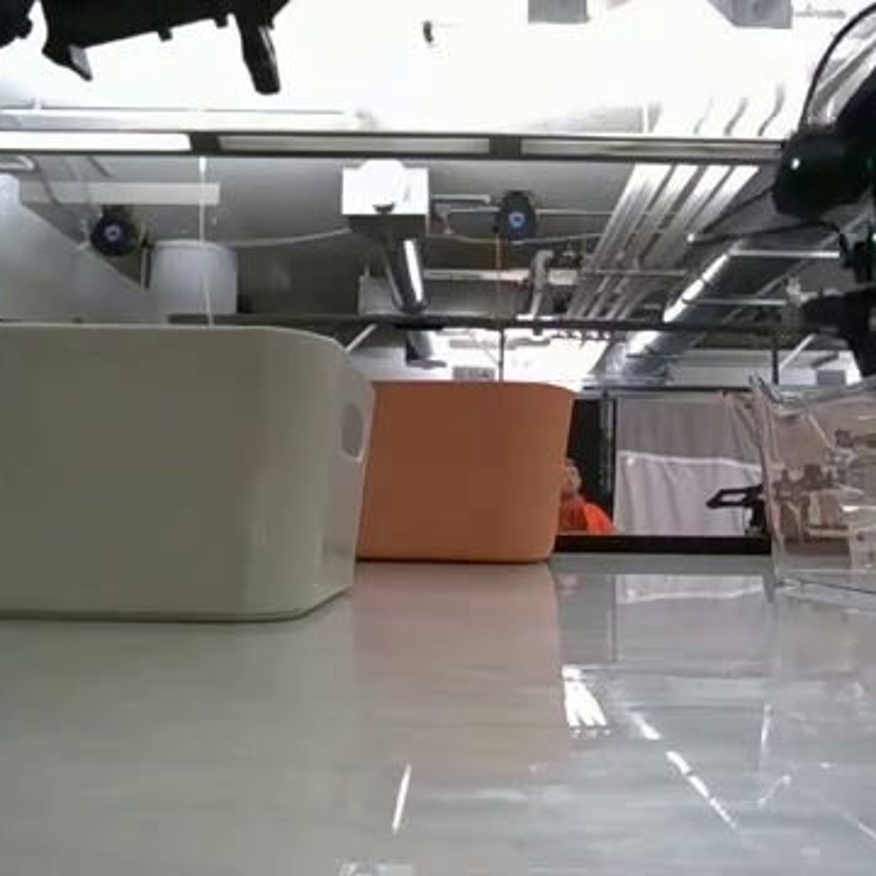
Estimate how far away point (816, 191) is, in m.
0.636
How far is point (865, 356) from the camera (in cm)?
62.7
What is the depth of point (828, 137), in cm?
64.1
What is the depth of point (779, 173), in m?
0.657
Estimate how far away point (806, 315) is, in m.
0.613
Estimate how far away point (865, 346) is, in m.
0.620
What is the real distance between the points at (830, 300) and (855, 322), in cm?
2.8
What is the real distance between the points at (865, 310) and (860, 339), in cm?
2.2
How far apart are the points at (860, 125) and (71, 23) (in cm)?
57.9
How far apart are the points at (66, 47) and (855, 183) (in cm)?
58.6
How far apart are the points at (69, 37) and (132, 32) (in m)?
0.042
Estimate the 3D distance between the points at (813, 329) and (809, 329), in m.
0.004
